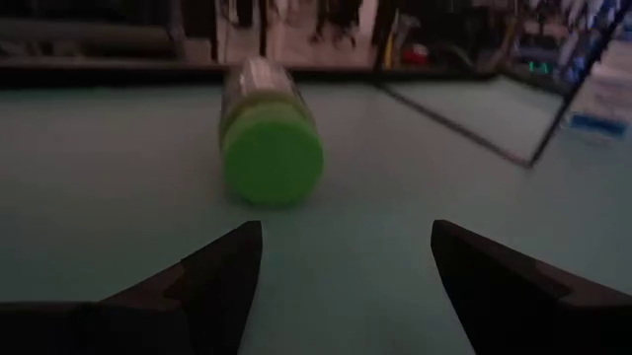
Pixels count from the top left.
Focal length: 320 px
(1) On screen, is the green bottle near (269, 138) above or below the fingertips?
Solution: Above.
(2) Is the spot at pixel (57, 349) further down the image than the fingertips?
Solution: Yes.
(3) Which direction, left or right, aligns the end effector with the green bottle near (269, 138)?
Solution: Left.
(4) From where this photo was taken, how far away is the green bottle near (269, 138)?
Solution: 149 millimetres.
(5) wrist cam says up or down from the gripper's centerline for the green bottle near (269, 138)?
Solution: Up.
